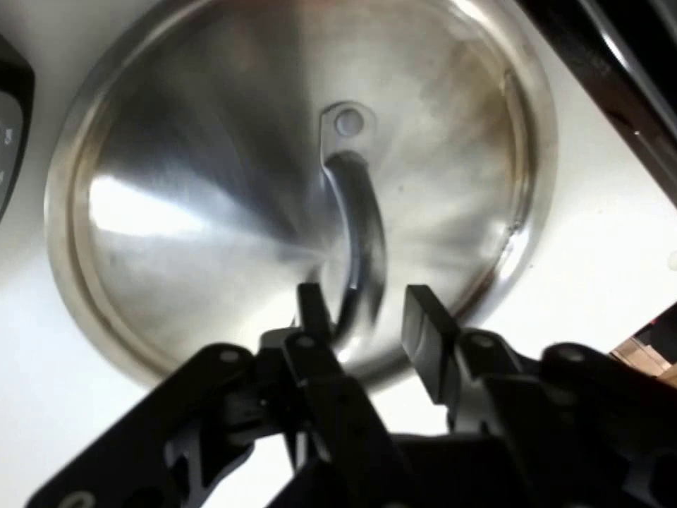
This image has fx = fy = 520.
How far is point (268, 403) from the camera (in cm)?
12.0
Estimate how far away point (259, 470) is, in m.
0.272
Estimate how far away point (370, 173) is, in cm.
19.3
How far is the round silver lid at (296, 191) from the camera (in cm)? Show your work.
Physical size ≈ 19.0 cm
Opposite edges: (46, 191), (550, 191)
Size in pixels = 550 - 46 = 504 px
Depth = focal length · physical size / size in pixels = 520 · 19.0 / 504 = 19.6 cm
